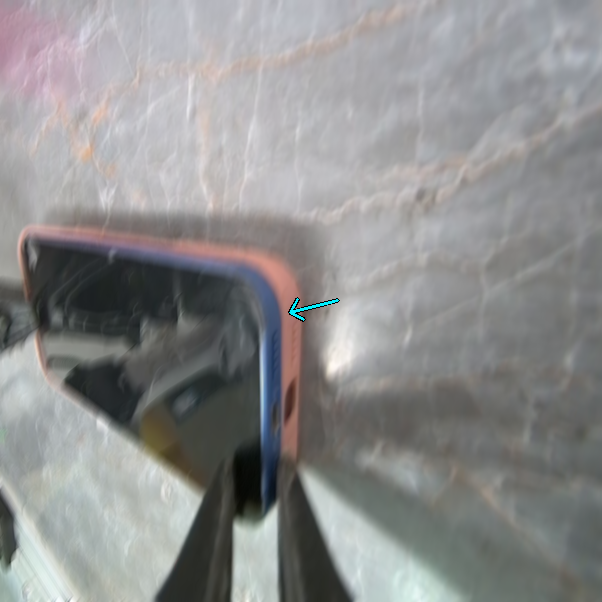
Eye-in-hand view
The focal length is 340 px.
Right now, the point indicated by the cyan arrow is two inches from the gripper tips.
